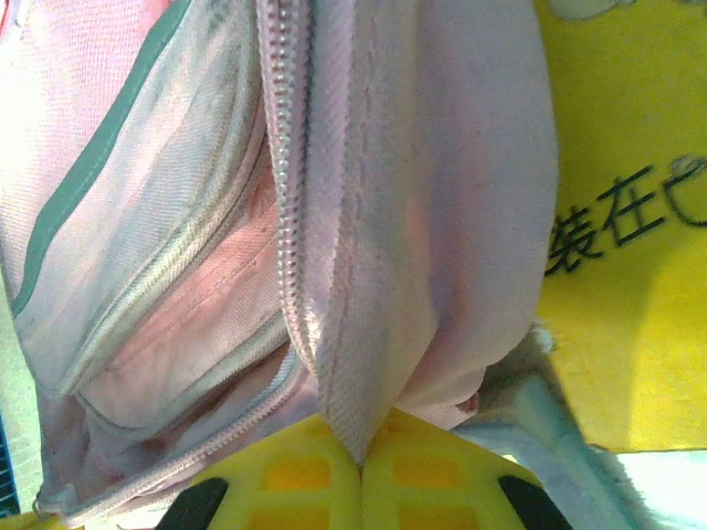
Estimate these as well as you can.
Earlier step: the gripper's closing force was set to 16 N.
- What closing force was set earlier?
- 16 N
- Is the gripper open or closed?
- Closed, pinching the fabric
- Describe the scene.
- A pale pink and grey fabric bag with zippers fills much of the view, with the gripper's jaws at the bottom edge. To the right is a bright item with dark printed characters, and some pale bluish fabric lies below it. Strong light falls across parts of the scene.
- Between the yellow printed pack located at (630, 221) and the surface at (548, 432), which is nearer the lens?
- The yellow printed pack located at (630, 221)
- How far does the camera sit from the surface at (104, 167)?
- About 15.2 centimetres
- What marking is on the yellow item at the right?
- It has dark Chinese-style characters printed on it.
